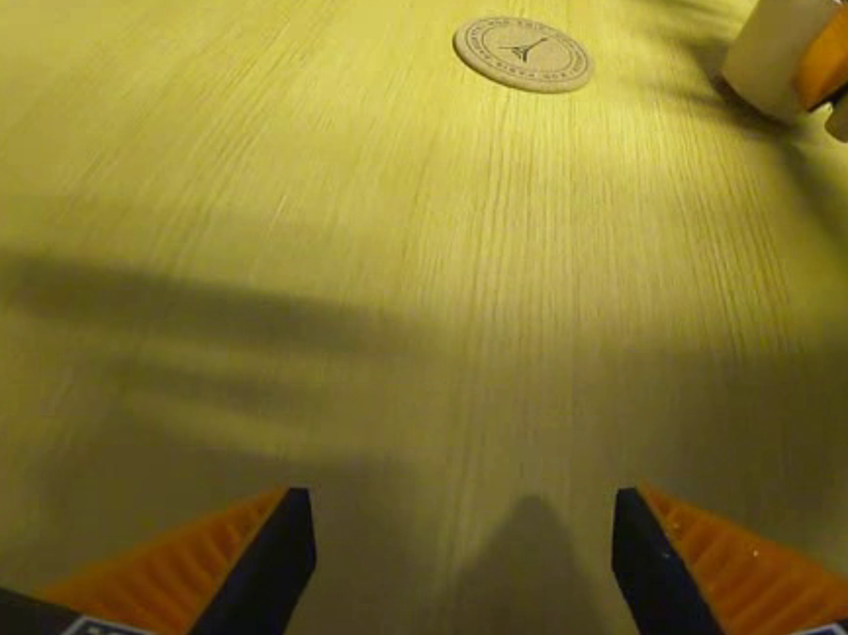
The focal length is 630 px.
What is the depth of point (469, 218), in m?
0.27
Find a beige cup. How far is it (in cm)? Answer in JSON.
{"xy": [796, 8], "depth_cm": 32.8}
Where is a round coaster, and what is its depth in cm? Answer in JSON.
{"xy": [508, 48], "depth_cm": 38.7}
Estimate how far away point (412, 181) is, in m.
0.28
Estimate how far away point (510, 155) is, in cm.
31.1
